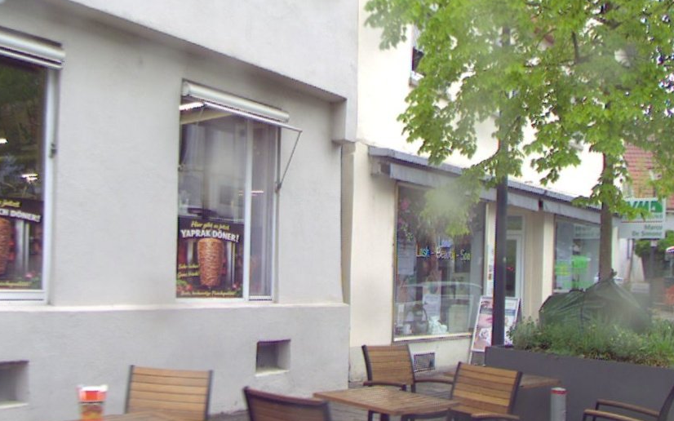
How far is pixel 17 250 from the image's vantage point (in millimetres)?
6094

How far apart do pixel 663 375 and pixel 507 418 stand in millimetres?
1209

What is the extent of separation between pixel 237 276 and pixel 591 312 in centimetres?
361

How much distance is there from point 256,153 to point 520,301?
28.2ft

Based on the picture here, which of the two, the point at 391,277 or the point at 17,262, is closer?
the point at 17,262

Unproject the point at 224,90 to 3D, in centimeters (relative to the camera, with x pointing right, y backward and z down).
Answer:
(-114, -806, -114)

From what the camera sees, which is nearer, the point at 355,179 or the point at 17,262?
the point at 17,262

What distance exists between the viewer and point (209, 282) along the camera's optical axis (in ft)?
26.4

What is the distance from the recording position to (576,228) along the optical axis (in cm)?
1871

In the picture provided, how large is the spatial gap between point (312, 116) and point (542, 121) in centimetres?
386

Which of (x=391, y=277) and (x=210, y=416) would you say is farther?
(x=391, y=277)

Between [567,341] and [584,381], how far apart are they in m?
0.50

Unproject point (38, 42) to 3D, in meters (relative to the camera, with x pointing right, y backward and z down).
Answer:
(-1.03, -2.73, -0.56)

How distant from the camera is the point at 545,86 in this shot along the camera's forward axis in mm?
6710

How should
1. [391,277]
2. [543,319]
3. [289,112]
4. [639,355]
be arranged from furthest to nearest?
[391,277] → [289,112] → [543,319] → [639,355]

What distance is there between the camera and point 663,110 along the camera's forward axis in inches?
263

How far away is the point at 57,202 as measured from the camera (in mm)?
6382

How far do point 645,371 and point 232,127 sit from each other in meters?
5.01

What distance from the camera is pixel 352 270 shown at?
34.9 feet

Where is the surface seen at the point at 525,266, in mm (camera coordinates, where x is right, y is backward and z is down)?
(3561, -15792, 1053)

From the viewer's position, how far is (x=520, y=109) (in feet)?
24.2

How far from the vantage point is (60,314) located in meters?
6.23

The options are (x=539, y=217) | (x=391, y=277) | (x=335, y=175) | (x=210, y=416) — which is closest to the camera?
(x=210, y=416)
